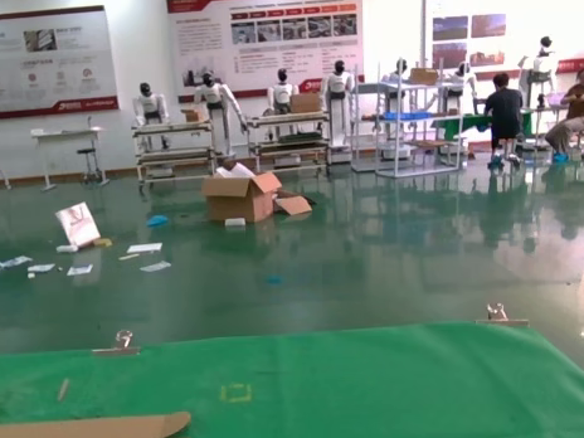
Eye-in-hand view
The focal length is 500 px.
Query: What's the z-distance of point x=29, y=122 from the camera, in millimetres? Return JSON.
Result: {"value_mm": 6603}
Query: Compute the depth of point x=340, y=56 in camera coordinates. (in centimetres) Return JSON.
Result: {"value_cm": 671.3}
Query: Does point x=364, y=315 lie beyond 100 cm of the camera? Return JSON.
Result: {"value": true}
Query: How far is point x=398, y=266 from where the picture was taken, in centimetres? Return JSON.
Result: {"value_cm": 349.1}
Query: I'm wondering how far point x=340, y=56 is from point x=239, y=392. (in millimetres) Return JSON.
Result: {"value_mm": 6576}
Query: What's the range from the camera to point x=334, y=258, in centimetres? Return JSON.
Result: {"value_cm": 372.0}
